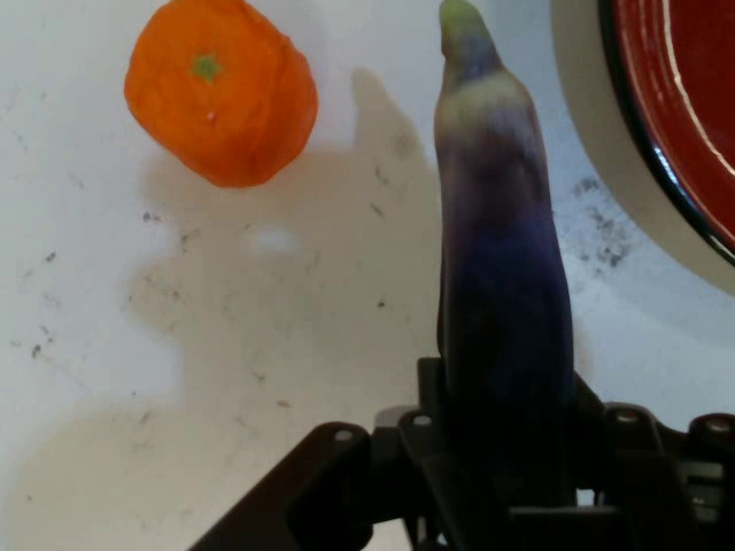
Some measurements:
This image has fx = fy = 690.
Which is farther away in this picture, the eggplant located at x=500, y=276 or the orange located at x=222, y=92?
The orange, it's more distant.

Which is farther away in this picture, the spot at x=171, y=369 or the spot at x=196, y=113?
The spot at x=171, y=369, it's more distant.

Which is farther away in this picture, the spot at x=454, y=277 or the spot at x=624, y=398?
The spot at x=624, y=398, it's more distant.

Which is farther away in this picture, the spot at x=641, y=133 or the spot at x=101, y=464?
The spot at x=101, y=464, it's more distant.

How far does the spot at x=678, y=30 lie from the point of view of this shot?
The spot at x=678, y=30 sits about 10.0 inches away.

